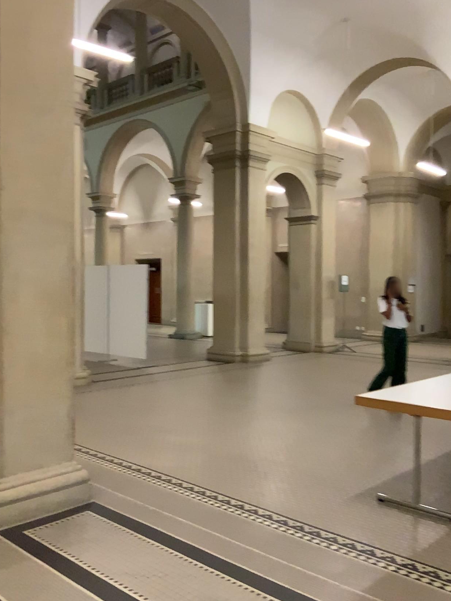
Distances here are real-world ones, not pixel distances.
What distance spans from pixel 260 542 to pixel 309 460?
1522 millimetres

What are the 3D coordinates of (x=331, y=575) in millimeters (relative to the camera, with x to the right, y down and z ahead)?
(554, 1436, 3049)

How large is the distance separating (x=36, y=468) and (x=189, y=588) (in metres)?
1.52

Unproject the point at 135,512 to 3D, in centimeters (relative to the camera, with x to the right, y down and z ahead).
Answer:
(-60, 140, 387)

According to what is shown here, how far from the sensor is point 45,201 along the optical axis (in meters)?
3.90

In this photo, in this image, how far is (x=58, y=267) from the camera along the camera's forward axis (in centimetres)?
396

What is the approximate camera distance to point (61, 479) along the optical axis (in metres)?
3.96

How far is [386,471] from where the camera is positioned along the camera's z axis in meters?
4.62

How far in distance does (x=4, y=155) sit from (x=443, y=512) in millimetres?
3715

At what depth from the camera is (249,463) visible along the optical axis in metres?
4.81

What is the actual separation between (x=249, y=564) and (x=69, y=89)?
3.25 meters

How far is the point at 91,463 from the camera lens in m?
4.66

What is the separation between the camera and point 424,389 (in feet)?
14.9

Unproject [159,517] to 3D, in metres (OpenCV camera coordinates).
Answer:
(-0.43, 1.41, 3.79)

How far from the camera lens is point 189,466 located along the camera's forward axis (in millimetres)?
4696

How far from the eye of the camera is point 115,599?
281cm
